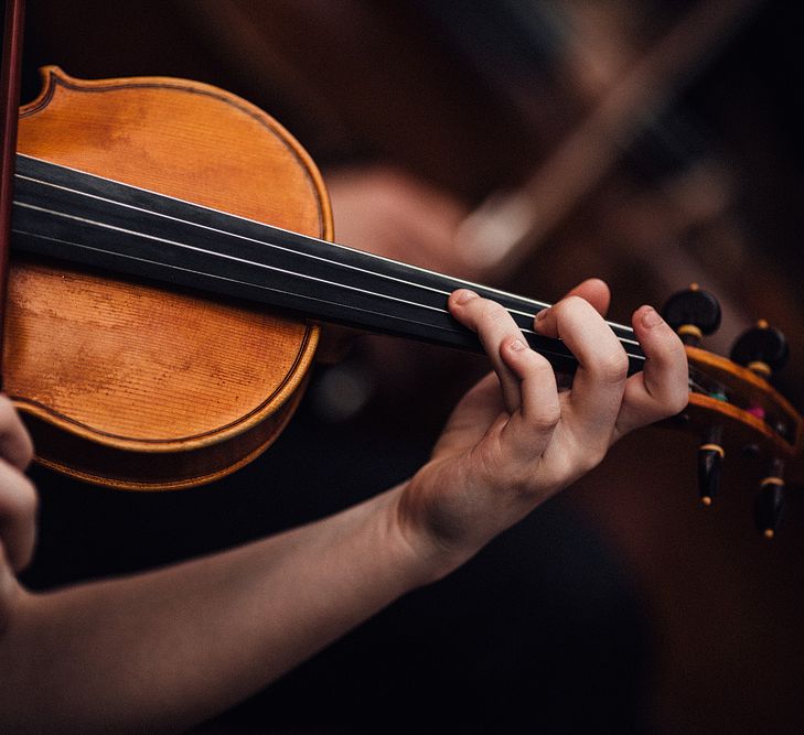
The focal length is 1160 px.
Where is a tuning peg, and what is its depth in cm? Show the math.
Location: (770, 501)
Edges: (765, 537), (776, 460)
Apparent size = √((776 − 765)² + (537 − 460)²) = 78 px
Physical size ≈ 3.3 cm
Depth = focal length × physical size / apparent size = 1160 × 3.3 / 78 = 49.1 cm
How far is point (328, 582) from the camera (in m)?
0.491
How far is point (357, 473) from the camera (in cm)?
66.1
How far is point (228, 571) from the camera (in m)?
0.515
